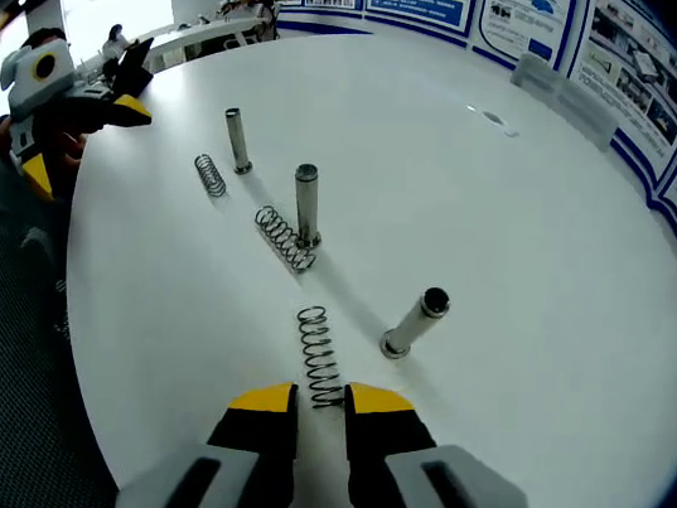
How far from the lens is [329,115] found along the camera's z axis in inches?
10.98

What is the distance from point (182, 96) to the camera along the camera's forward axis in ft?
1.079

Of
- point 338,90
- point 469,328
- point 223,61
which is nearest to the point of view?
point 469,328

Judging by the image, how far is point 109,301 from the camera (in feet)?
0.432

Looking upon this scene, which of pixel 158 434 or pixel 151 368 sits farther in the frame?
pixel 151 368

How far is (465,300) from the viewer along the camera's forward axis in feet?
0.513

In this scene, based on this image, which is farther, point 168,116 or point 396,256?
point 168,116

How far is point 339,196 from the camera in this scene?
200mm

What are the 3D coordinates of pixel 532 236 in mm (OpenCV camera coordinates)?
(181, -17, 199)

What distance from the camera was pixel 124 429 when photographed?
8.8cm

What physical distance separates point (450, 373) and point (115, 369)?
0.200 m

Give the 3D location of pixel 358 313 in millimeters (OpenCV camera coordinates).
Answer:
(12, 33, 147)

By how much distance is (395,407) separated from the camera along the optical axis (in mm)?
82

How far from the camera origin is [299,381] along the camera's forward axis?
4.83 inches

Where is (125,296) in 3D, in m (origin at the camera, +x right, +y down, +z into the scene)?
(-0.144, 0.029, 0.136)

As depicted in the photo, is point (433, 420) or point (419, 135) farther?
point (419, 135)

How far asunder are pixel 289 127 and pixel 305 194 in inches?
6.52

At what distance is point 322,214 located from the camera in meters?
0.187

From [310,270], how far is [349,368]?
0.207ft

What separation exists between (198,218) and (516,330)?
0.789 feet

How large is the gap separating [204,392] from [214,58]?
725mm

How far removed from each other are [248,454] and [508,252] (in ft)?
0.705

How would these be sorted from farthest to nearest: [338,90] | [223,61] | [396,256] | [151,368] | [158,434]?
[223,61], [338,90], [396,256], [151,368], [158,434]
